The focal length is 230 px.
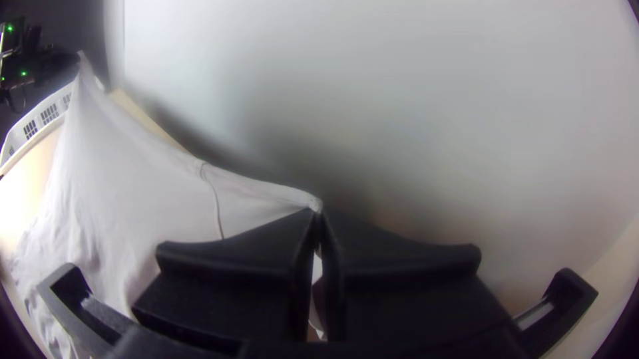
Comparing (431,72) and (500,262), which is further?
(500,262)

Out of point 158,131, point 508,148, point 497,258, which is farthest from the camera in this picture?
point 158,131

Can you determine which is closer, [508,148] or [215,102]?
[508,148]

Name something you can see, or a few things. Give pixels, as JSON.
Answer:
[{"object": "shirt", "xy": [146, 193]}]

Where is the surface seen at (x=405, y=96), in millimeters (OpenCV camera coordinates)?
(112, -75, 282)

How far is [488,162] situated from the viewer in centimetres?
27.0

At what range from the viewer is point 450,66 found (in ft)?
0.762

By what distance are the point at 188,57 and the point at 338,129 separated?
15.58 inches

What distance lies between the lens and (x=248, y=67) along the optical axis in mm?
373

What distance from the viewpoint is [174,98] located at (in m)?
0.548

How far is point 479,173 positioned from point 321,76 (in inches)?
11.07

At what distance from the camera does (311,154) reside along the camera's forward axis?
1.354ft

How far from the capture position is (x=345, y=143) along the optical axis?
1.203 feet

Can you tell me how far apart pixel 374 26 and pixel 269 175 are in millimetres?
373

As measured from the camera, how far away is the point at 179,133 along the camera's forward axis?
24.39 inches

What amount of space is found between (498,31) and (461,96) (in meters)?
0.101

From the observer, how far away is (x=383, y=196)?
38.6 cm
